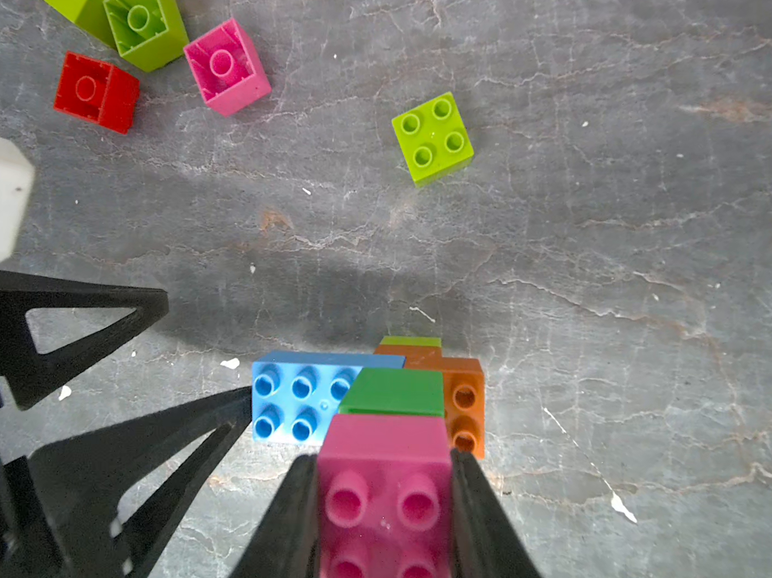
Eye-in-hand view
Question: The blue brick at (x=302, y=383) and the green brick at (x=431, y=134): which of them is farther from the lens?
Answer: the green brick

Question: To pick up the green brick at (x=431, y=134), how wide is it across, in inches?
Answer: Something like 1.2 inches.

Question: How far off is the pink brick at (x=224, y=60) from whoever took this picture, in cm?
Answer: Depth: 20.0 centimetres.

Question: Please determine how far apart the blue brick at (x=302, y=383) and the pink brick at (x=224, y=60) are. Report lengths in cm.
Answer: I'd say 16.3 centimetres.

